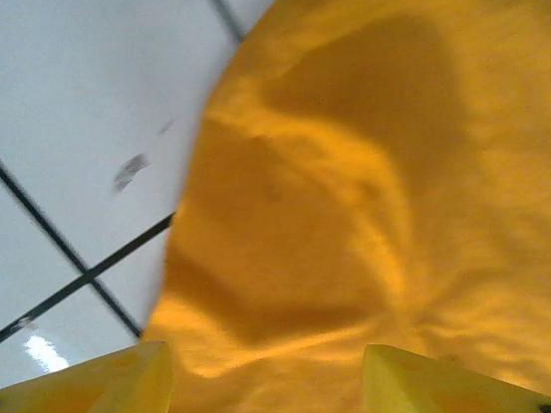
Depth-wise, along the approach, the sleeve seen at (263,377) lies in front of the fingers by 6 cm.
To point right at the sleeve seen at (263,377), I need to shift 0 cm to the left and 7 cm down.
